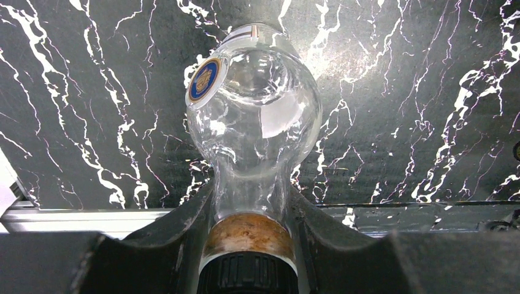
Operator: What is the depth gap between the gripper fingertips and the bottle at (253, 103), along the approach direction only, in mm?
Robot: About 22 mm.
